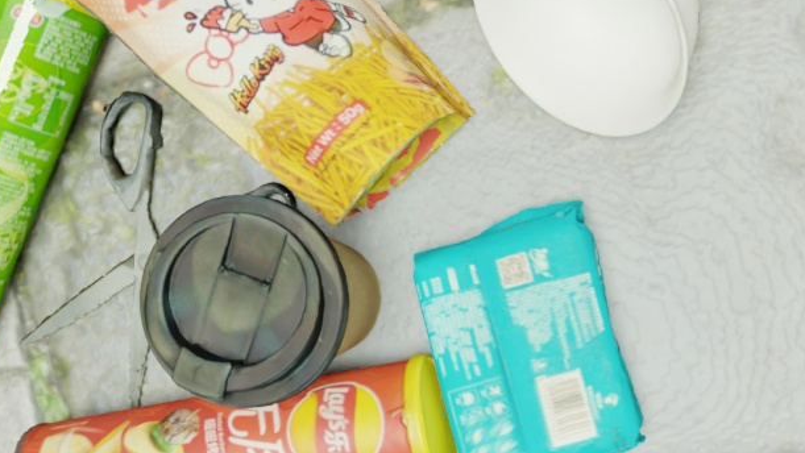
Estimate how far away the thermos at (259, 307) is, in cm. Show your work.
Opposite edges: (322, 229), (173, 380)
Physical span across the view ≈ 10.0 cm
Apparent span = √((322 − 173)² + (380 − 229)²) = 212 px
Focal length ≈ 1210 px
Distance from the camera = focal length × physical span / apparent span = 1210 × 10.0 / 212 = 57.1 cm
